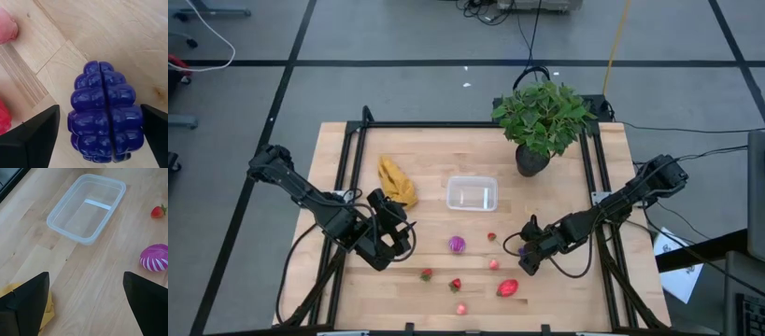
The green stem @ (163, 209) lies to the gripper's right.
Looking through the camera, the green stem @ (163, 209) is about 321 mm away.
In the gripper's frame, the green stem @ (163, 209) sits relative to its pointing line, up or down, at 35 mm up.
